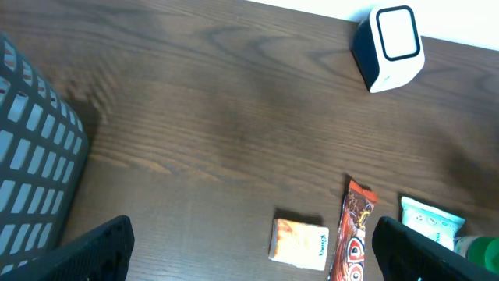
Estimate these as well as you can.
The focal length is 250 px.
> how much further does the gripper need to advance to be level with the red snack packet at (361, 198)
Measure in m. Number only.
0.219
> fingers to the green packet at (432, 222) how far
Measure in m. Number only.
0.380
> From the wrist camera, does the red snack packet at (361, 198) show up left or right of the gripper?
right
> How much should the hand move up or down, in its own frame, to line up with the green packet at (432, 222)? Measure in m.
down 0.190
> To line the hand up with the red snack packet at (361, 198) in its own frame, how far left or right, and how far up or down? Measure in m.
right 0.158, down 0.161
